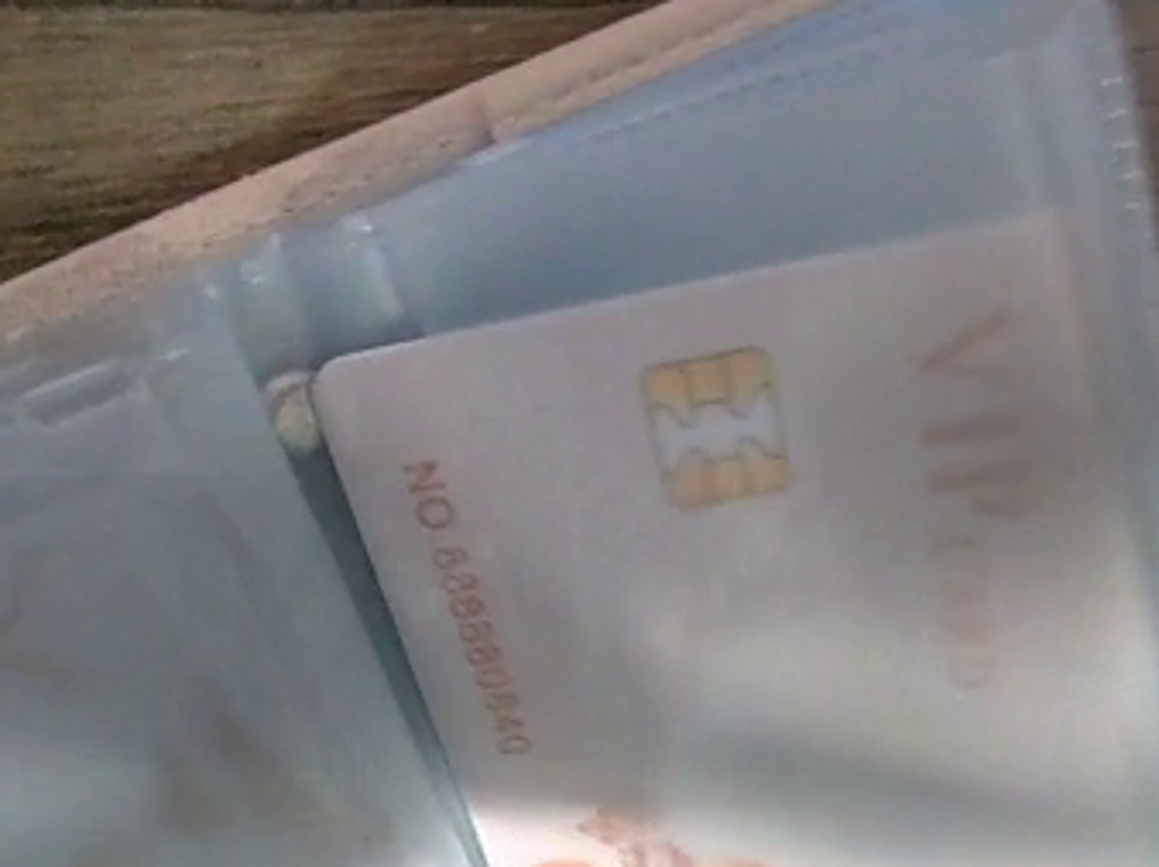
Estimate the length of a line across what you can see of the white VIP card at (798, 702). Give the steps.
True size ≈ 5.5 cm
Edge pixels: (457, 775), (1158, 626)
Size in pixels = √((1158 − 457)² + (775 − 626)²) = 717 px
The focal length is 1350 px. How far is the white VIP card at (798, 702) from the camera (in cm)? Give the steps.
Depth = focal length × true size ÷ size in pixels = 1350 × 5.5 ÷ 717 = 10.4 cm
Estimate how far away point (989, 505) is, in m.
0.094
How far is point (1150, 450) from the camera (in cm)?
9.2
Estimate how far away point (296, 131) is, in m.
0.093
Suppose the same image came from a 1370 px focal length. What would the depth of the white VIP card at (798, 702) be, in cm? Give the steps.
Depth = focal length × true size ÷ size in pixels = 1370 × 5.5 ÷ 717 = 10.5 cm
